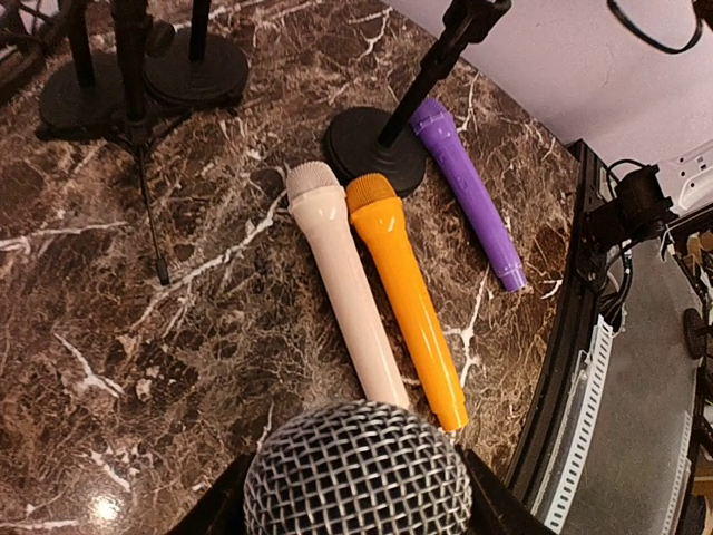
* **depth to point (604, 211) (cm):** 45.6
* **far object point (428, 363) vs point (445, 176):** point (445, 176)
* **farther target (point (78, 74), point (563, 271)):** point (563, 271)
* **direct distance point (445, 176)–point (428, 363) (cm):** 21.8
